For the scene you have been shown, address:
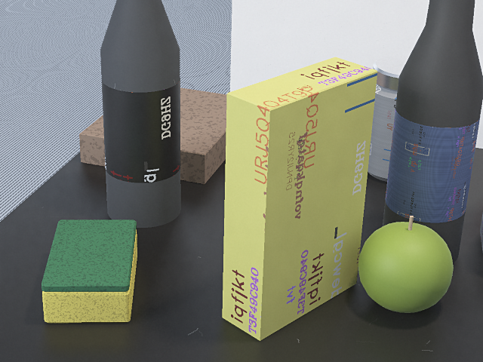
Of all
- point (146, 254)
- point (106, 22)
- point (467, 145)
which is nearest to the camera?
point (467, 145)

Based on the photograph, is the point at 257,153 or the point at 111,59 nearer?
the point at 257,153

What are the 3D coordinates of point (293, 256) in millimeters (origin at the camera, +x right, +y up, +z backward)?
(34, -49, -594)

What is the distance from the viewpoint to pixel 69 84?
10.746 ft

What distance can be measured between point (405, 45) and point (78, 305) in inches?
29.48

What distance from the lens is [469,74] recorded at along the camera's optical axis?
24.57 inches

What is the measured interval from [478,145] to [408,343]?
703mm

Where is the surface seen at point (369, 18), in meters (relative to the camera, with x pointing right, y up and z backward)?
(0.171, 0.217, -1.224)

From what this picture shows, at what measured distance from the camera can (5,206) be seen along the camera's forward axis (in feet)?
8.056

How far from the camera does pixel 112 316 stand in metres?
0.610

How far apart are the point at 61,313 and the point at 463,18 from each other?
0.332 meters

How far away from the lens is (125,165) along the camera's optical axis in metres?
0.706

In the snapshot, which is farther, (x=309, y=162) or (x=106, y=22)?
(x=106, y=22)

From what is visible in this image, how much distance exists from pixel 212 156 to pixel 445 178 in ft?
0.758

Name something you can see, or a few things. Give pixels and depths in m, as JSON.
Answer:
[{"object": "box", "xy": [294, 191], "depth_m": 0.571}]

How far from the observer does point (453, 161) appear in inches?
25.42

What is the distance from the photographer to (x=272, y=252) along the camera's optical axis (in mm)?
576

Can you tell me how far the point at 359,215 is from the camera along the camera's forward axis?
0.635 m
